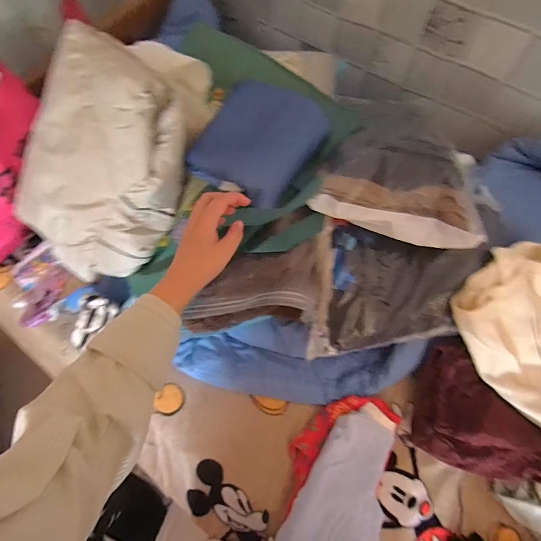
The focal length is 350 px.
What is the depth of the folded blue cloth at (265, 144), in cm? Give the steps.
Edge pixels: (284, 88), (214, 184)
Real size ≈ 17.9 cm
Size in the image = √((284 − 214)² + (184 − 88)²) = 119 px
Depth = focal length × real size ÷ size in the image = 350 × 17.9 ÷ 119 = 52.6 cm
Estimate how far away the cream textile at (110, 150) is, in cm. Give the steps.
Edge pixels: (135, 54), (71, 273)
Real size ≈ 35.6 cm
Size in the image = √((135 − 71)² + (273 − 54)²) = 228 px
Depth = focal length × real size ÷ size in the image = 350 × 35.6 ÷ 228 = 54.6 cm
